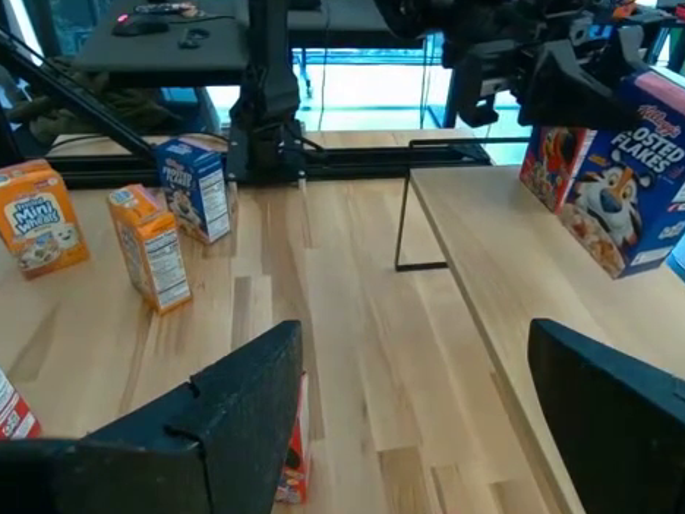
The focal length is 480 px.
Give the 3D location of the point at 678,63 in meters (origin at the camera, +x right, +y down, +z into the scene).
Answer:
(1.999, -1.152, 2.654)

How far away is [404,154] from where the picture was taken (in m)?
0.841

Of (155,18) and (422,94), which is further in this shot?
(422,94)

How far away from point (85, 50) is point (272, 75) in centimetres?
63.9

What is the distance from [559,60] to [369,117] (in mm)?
2686

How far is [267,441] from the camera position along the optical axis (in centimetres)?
8.3

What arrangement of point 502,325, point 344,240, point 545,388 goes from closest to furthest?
point 545,388 → point 502,325 → point 344,240

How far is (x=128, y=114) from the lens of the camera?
1103 millimetres

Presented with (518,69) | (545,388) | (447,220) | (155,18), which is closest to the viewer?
(545,388)

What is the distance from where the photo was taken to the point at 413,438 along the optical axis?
0.436 m

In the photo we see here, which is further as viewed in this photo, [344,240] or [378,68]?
[378,68]

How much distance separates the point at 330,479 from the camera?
16.03 inches

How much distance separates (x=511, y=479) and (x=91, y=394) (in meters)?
0.399

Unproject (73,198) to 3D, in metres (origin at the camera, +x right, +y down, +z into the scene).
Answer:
(-0.397, -0.087, 0.729)

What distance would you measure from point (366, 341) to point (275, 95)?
14.69 inches

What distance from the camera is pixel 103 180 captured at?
75.0 cm

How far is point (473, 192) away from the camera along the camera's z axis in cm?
49.3

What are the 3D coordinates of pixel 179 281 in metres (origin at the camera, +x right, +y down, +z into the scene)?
(-0.181, 0.028, 0.543)

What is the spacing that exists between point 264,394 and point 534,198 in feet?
1.536

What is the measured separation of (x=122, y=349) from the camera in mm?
512

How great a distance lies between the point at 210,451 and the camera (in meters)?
0.063

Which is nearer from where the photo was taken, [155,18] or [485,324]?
[485,324]

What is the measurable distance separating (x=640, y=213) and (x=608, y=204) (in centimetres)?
2.6
